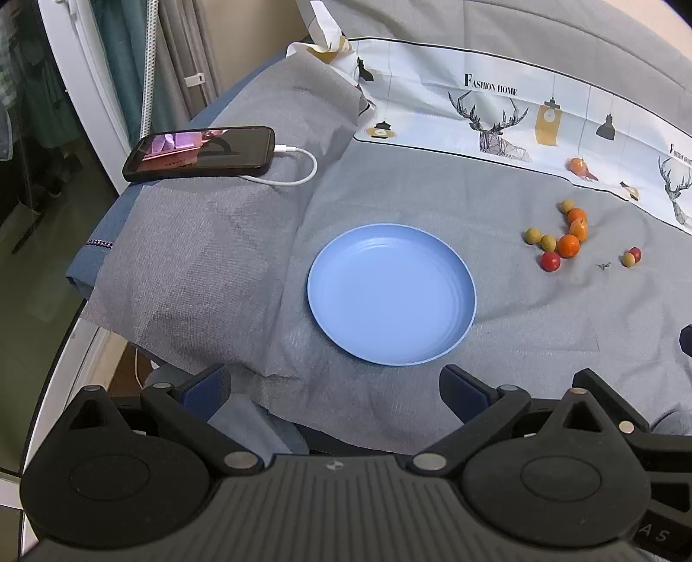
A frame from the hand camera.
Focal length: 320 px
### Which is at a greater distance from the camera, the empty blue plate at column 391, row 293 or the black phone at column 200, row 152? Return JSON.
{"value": "empty blue plate"}

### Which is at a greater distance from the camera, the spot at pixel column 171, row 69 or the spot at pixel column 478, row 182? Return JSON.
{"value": "spot at pixel column 171, row 69"}

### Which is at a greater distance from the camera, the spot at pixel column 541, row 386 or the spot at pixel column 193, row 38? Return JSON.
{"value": "spot at pixel column 193, row 38"}

